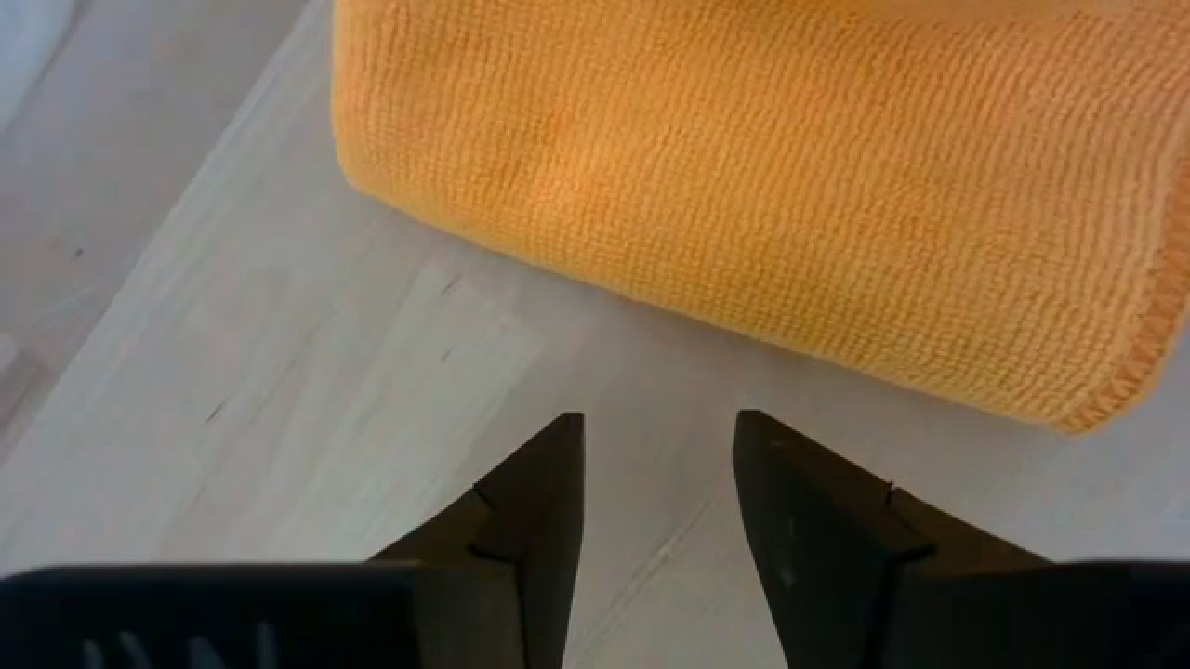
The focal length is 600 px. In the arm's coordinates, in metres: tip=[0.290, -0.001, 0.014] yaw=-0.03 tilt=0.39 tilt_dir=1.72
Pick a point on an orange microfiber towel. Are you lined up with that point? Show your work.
Orange microfiber towel: at (869, 177)
Where the gripper would land: (654, 431)
Gap right in the image ≈ 0.038 m
Gap up in the image ≈ 0.047 m
Image right, in the arm's axes = (cos(yaw), sin(yaw)) = (cos(-0.03), sin(-0.03)) = (1.000, -0.030)
Image up, in the arm's axes = (-sin(yaw), cos(yaw)) = (0.030, 1.000)
Move = gap right × image right + gap up × image up = 0.038 × (1.000, -0.030) + 0.047 × (0.030, 1.000) = (0.039, 0.046) m
Target = tip + move = (0.290, -0.001) + (0.039, 0.046) = (0.329, 0.045) m
Distance to move = √(0.039² + 0.046²) = 0.060 m
Lined up (within 0.02 m)? 0.060 ≥ 0.02, so no
